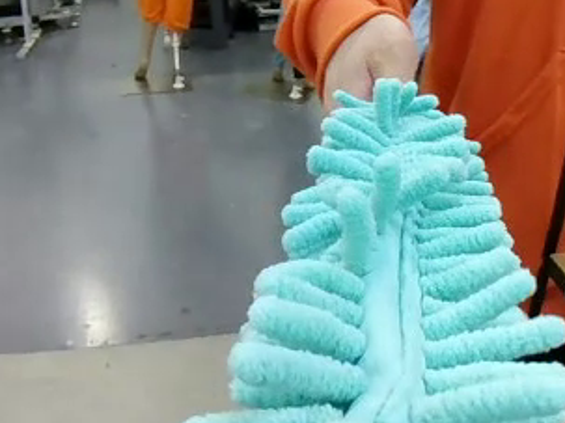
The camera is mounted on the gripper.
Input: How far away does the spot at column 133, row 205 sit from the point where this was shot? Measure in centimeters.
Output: 257.7
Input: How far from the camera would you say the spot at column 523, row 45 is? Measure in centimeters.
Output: 61.7
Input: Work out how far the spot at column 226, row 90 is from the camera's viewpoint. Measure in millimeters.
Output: 3579
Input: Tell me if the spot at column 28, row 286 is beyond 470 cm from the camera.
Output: No
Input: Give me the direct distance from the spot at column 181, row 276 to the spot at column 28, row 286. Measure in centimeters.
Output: 51.9
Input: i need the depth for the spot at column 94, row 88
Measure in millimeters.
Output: 3629
